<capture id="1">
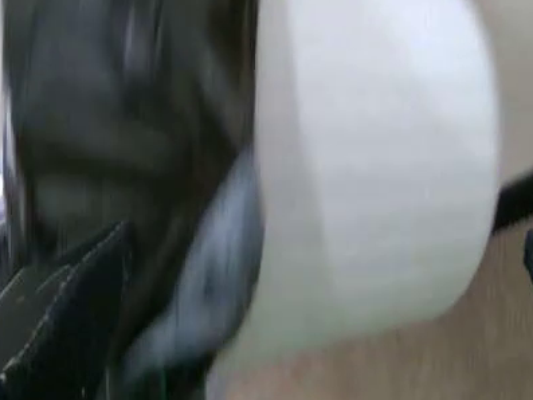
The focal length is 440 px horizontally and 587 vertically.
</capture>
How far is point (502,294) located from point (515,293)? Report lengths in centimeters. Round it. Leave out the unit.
2
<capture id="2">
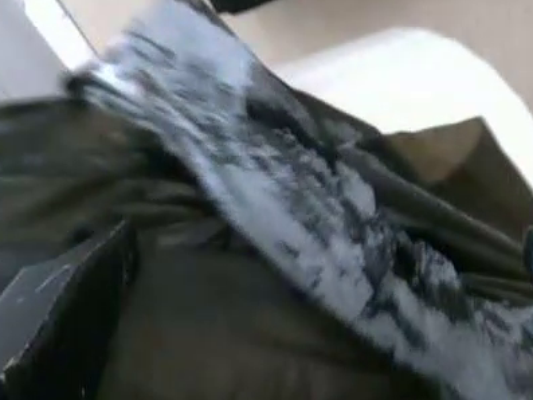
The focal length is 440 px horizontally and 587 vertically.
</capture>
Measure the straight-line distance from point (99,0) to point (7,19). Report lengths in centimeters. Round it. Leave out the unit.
76
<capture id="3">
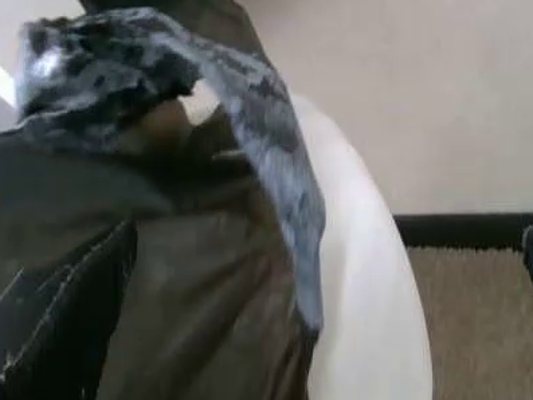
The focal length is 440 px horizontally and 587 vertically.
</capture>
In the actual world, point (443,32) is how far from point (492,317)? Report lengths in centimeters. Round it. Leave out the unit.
29
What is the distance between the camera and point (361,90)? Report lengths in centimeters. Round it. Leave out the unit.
46
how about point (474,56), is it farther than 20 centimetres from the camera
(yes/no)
yes
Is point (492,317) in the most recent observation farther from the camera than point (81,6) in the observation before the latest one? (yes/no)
no
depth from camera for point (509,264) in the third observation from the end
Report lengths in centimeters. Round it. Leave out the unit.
57
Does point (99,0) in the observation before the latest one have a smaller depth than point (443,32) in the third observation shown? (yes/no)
no
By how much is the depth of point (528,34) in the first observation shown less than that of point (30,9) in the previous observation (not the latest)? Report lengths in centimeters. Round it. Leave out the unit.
85
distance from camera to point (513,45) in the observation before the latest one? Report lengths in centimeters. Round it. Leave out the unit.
36
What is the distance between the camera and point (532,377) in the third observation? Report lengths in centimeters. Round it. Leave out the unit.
46
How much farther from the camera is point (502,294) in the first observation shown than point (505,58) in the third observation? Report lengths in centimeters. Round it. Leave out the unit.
20
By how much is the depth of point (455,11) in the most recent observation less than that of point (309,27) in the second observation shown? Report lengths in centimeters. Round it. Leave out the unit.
13
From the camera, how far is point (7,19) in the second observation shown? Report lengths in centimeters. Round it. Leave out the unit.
125
